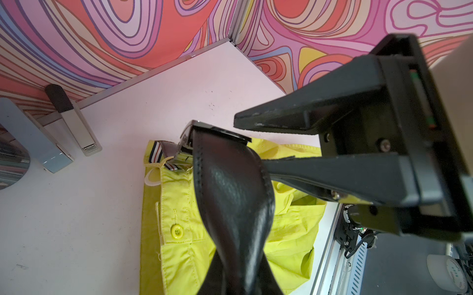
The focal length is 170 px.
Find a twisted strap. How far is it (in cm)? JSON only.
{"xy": [230, 199], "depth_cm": 7.4}
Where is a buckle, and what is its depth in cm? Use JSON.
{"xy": [206, 128], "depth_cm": 10.1}
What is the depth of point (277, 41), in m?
0.68
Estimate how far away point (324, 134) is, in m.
0.13
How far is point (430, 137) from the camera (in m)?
0.07
